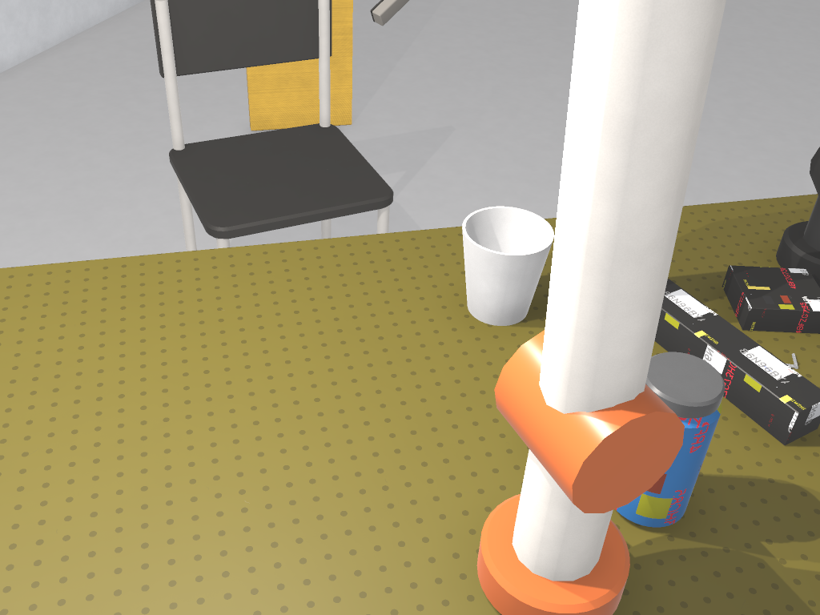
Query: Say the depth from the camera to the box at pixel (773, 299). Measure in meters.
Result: 0.872 meters.
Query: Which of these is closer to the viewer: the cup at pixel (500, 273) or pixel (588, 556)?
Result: Pixel (588, 556).
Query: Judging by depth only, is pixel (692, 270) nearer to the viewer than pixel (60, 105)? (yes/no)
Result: Yes.
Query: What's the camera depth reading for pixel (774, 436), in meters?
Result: 0.754 meters.
